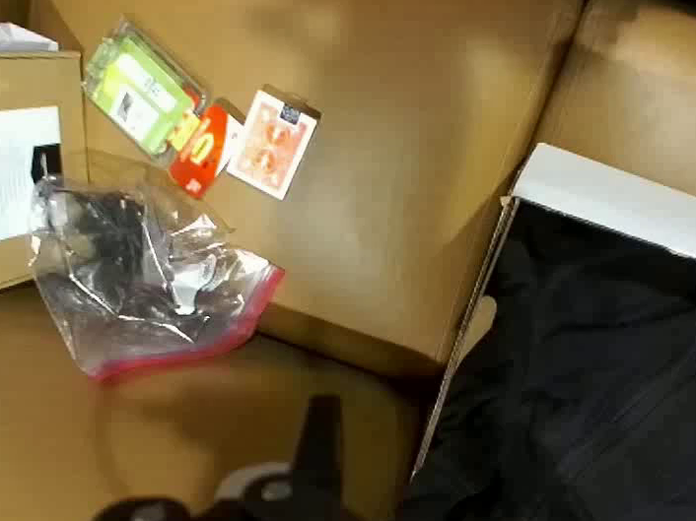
Prompt: What is the camera-frame offset (left/right, up/down, forward/back) of the brown box @ column 2, row 89 relative to the green packet @ column 138, row 87?
[A] 10.8 cm to the right; 2.7 cm down; 6.9 cm back [B] 10.8 cm to the right; 2.7 cm up; 6.9 cm back [C] 10.8 cm to the left; 2.7 cm down; 6.9 cm back [D] 10.8 cm to the left; 2.7 cm up; 6.9 cm back
Response: C

Prompt: Would a 5.7 cm gap between the fingers be too small for the green packet?
[A] No [B] Yes
Response: B

